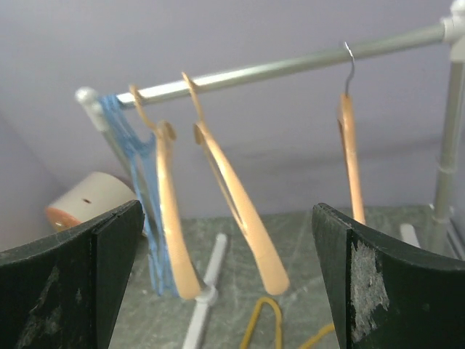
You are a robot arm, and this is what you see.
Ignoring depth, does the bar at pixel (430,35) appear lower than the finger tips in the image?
No.
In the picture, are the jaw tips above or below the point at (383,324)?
Above.
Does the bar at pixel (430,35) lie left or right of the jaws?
Right.
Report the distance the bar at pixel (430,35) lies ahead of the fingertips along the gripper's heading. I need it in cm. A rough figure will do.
About 22 cm.
